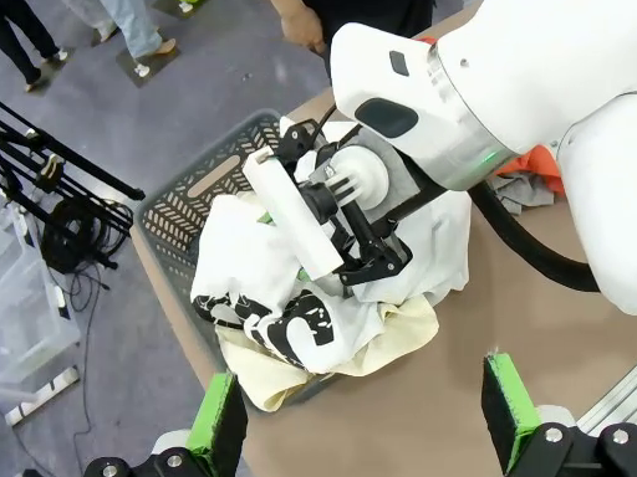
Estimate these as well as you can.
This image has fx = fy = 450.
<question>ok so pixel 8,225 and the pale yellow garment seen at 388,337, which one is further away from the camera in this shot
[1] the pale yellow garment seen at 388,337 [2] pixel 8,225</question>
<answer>[2] pixel 8,225</answer>
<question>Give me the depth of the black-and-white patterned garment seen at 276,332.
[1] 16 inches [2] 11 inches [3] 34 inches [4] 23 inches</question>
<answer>[1] 16 inches</answer>
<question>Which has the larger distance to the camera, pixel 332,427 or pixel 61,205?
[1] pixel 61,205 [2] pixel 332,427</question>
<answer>[1] pixel 61,205</answer>
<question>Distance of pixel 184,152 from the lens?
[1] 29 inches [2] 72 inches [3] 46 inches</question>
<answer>[2] 72 inches</answer>
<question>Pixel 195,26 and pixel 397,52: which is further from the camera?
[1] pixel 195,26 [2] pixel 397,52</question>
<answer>[1] pixel 195,26</answer>
